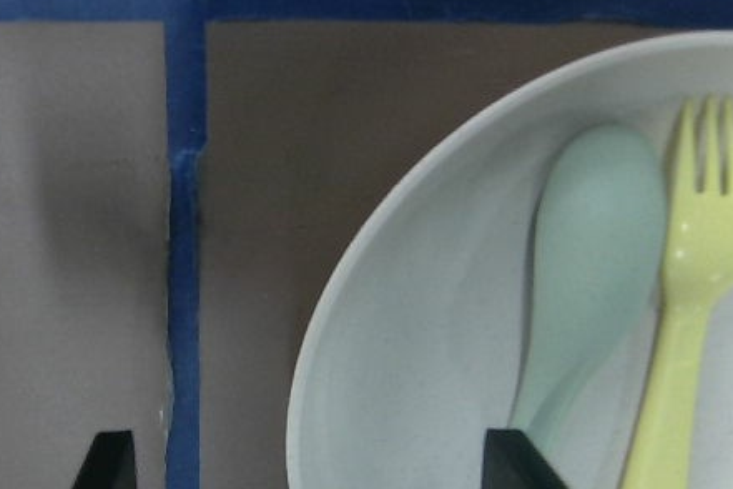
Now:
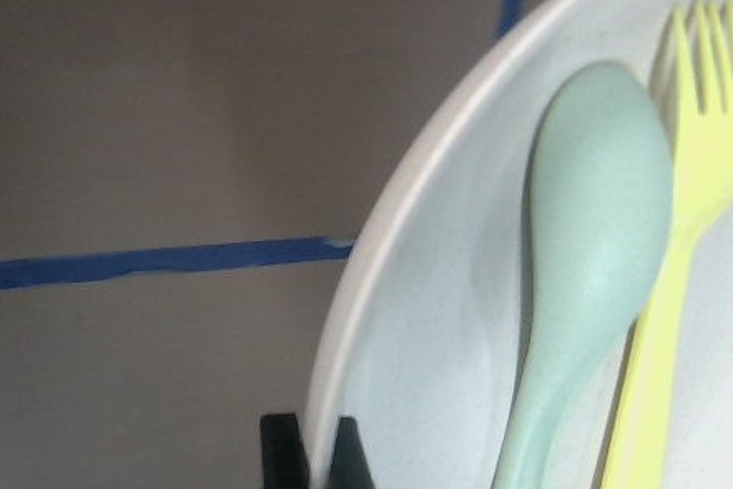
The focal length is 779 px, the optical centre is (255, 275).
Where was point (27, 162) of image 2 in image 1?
out of view
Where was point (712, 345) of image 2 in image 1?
out of view
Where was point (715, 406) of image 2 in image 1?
out of view
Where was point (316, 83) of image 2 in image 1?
out of view
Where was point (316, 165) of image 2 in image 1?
out of view
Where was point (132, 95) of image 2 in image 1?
out of view
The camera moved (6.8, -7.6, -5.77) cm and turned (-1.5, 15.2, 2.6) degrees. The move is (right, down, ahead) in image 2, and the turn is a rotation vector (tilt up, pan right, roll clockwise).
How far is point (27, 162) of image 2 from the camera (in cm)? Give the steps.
In image 1: out of view, so can't triangulate
Estimated depth ≈ 24.6 cm
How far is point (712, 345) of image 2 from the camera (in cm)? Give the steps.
In image 1: out of view, so can't triangulate
Estimated depth ≈ 25.3 cm
